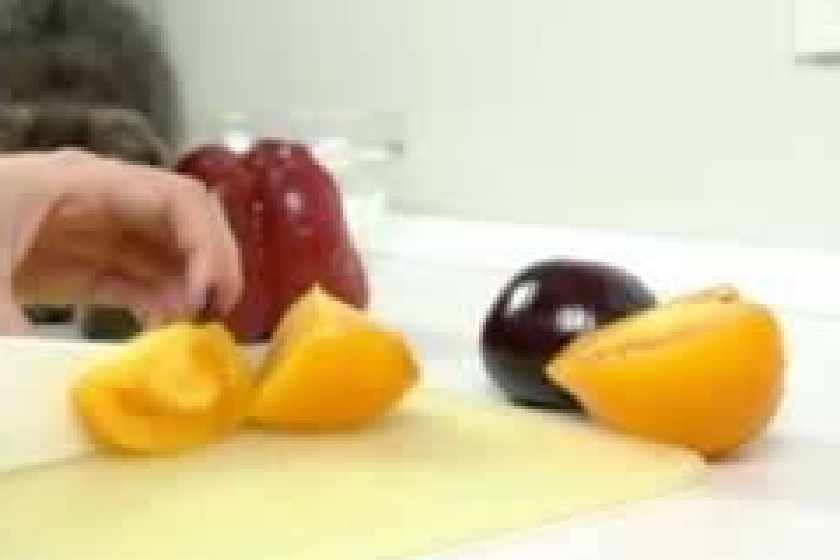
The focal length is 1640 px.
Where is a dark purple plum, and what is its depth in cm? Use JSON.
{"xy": [551, 323], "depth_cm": 52.8}
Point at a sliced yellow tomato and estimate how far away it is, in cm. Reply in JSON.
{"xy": [680, 372], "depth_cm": 45.7}
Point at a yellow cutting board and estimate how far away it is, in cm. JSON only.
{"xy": [271, 509], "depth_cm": 42.5}
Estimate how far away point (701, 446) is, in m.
0.469
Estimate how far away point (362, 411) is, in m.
0.501
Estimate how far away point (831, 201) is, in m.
0.736
